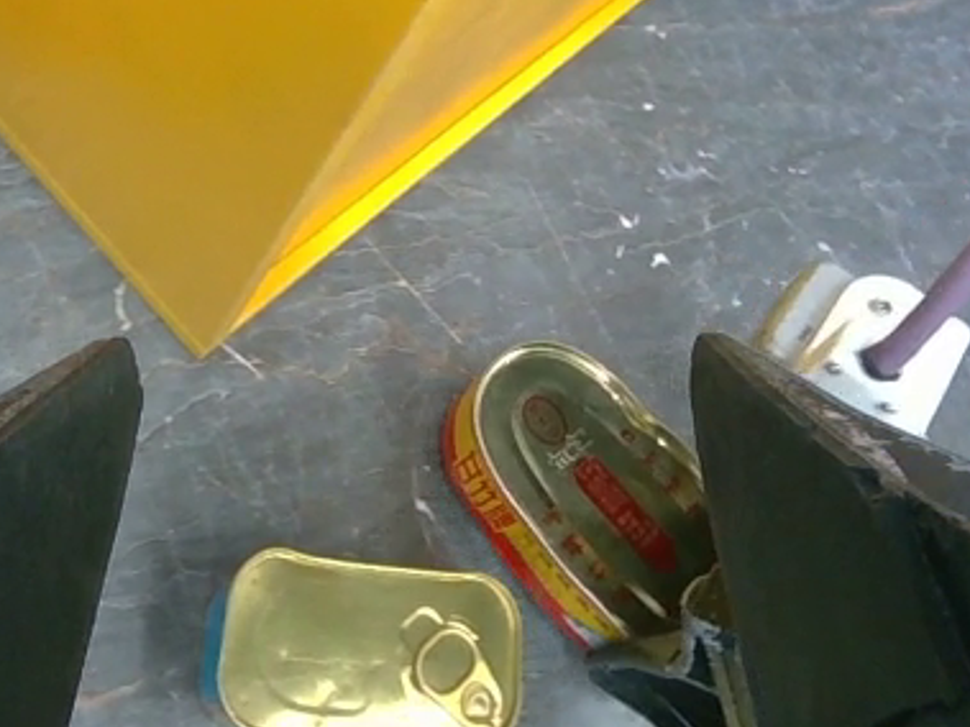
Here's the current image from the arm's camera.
1. How far ahead of your fingertips is the tin at (321, 646), counting only the way the gripper faces (millimeters)?
18 millimetres ahead.
2. The tin at (321, 646) left of the gripper?
Yes.
